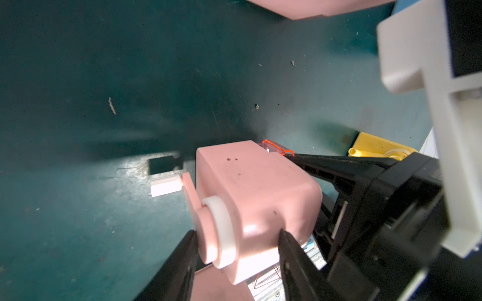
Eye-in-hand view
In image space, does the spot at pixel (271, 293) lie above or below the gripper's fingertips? In the picture, the spot at pixel (271, 293) is below the gripper's fingertips.
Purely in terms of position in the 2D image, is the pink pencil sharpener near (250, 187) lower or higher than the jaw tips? The pink pencil sharpener near (250, 187) is higher in the 2D image.
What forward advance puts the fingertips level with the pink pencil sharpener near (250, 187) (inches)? 0.4 inches ahead.
